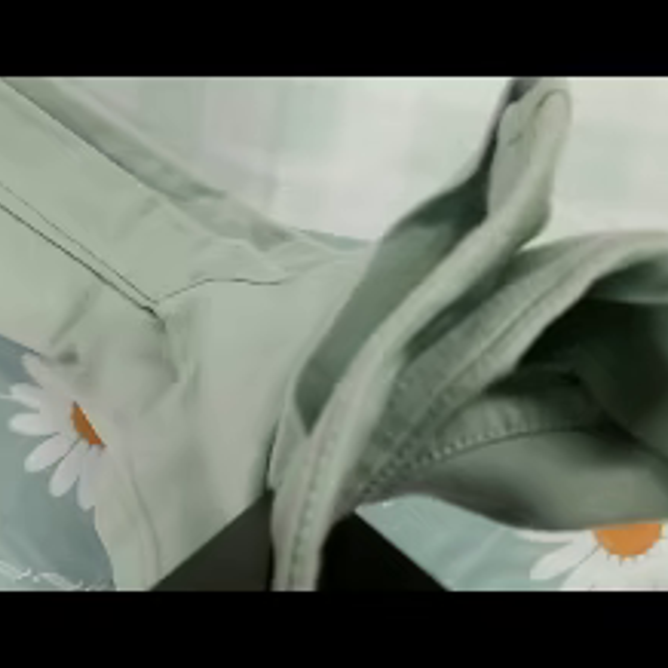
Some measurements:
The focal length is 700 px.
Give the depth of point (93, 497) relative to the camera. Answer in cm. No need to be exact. 43 centimetres
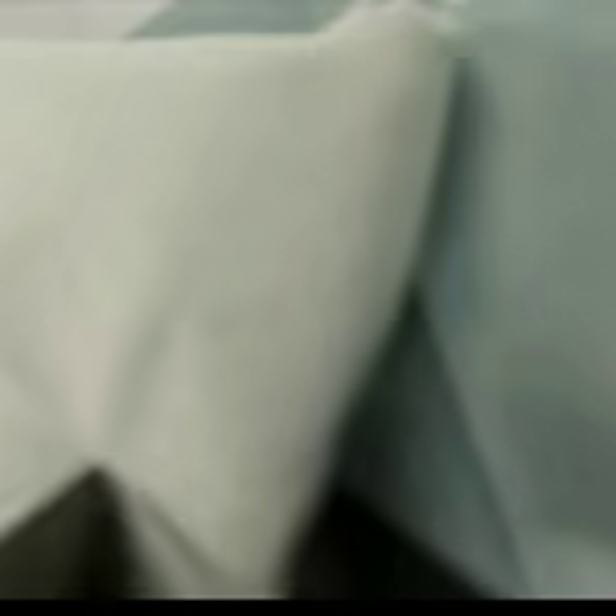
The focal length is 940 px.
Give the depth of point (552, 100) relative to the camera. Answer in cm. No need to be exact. 13 centimetres
